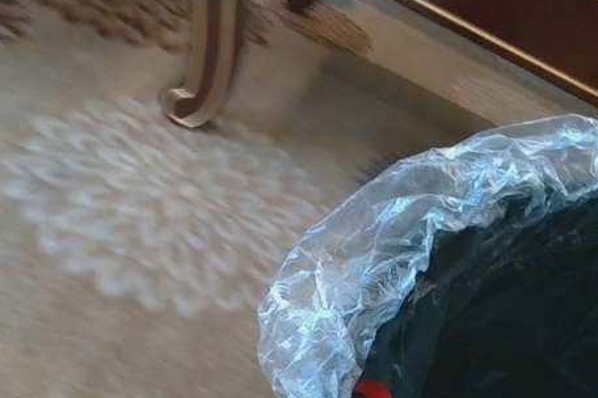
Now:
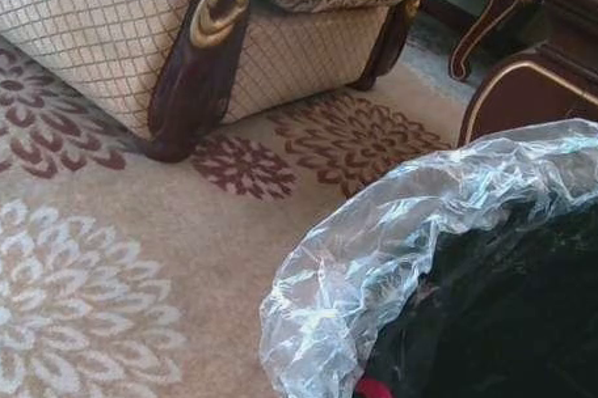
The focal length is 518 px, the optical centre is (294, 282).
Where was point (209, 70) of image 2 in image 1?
out of view
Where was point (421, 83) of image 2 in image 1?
out of view
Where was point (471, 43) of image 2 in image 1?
out of view
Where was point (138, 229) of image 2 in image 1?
out of view
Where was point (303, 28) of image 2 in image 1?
out of view
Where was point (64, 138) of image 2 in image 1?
out of view
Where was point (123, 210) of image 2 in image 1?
out of view
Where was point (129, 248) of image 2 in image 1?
out of view
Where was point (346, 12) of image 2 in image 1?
out of view
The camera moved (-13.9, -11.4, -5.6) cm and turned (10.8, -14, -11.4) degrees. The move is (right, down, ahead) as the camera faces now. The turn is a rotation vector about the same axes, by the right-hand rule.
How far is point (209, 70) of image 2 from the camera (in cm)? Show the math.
Same point in image 1: out of view, so can't triangulate
Depth ≈ 86.5 cm
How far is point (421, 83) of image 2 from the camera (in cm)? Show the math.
Same point in image 1: out of view, so can't triangulate
Depth ≈ 181.7 cm
